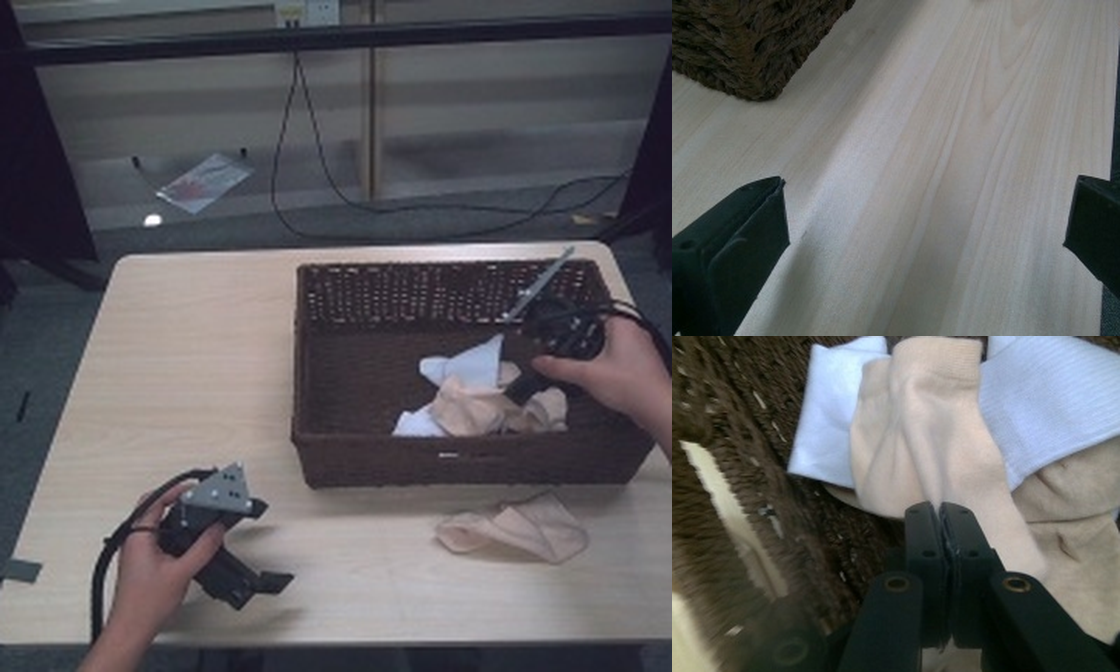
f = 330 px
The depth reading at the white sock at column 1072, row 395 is fifteen centimetres.
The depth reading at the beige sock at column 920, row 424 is thirteen centimetres.
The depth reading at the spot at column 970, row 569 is eight centimetres.
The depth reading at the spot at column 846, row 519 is twenty centimetres.
